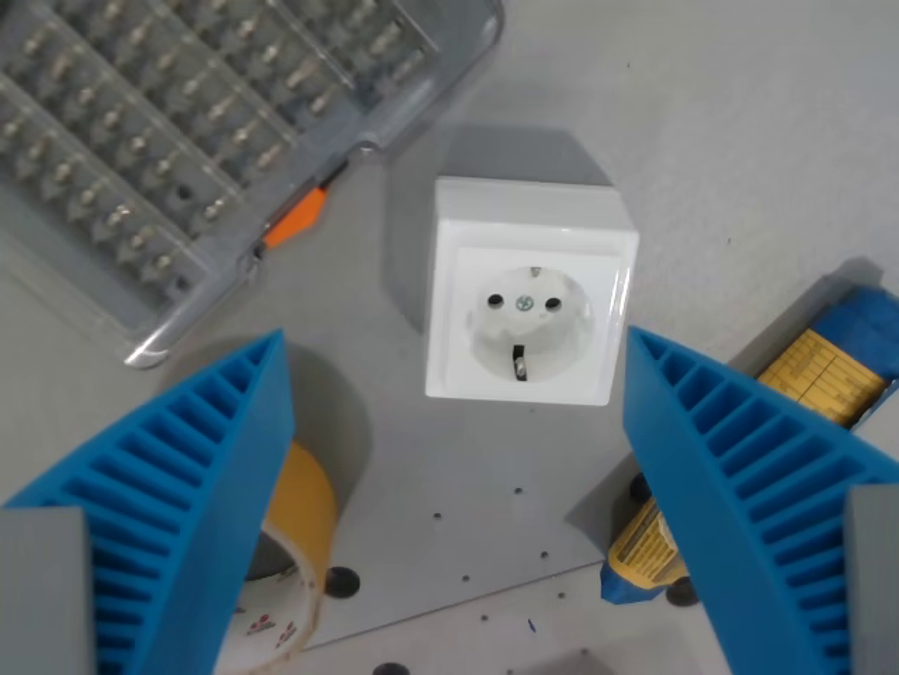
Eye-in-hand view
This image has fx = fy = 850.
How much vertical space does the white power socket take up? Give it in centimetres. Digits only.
5.0
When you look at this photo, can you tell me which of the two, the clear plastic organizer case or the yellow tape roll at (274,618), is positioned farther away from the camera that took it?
yellow tape roll
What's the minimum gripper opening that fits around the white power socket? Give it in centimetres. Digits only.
6.1
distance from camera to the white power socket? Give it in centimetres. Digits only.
27.2
